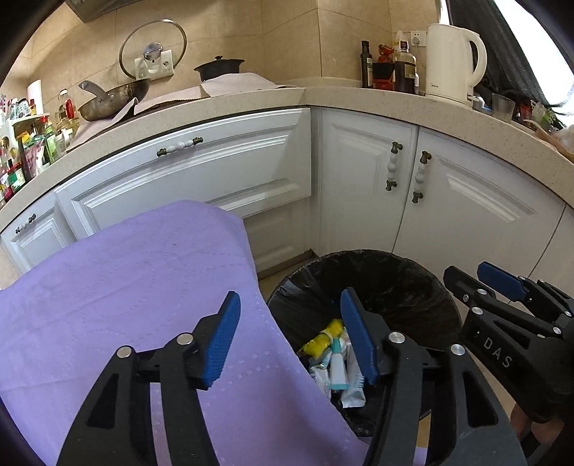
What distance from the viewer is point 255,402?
0.117 meters

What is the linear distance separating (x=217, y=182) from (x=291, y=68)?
0.656m

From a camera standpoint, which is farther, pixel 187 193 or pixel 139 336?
pixel 187 193

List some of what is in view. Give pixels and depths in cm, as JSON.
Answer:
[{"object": "yellow snack packet", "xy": [321, 339], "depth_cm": 29.1}, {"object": "purple cloth", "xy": [126, 287], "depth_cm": 19.9}]

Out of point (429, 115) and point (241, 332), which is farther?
point (429, 115)

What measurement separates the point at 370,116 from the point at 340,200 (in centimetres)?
29.4

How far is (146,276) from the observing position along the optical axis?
0.213m

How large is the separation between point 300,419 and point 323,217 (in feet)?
2.423

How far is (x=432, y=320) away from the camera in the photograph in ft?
0.841

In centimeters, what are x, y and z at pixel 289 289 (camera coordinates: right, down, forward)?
(0.0, 6.7, 30.4)

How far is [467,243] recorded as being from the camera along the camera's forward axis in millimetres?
341

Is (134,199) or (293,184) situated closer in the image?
(134,199)

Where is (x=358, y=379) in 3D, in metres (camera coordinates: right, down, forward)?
(0.095, 0.192, 0.252)

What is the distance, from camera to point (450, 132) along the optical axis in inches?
10.77

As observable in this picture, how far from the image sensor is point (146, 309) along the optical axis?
0.177 meters

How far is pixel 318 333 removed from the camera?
30.5 cm

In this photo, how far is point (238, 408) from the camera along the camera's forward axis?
0.370 ft

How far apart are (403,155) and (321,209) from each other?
409 millimetres
